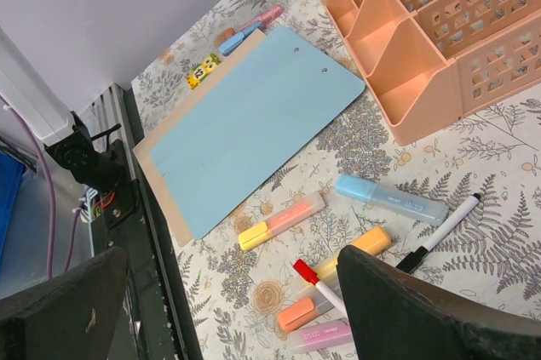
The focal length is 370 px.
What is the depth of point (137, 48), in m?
0.83
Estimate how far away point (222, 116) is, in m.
0.59
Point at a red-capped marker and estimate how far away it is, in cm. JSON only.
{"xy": [307, 272], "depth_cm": 39.0}
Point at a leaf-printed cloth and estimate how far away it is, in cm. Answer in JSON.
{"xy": [510, 261], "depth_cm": 31.9}
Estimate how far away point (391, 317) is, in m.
0.10
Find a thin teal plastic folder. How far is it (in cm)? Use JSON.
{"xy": [287, 89], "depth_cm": 53.6}
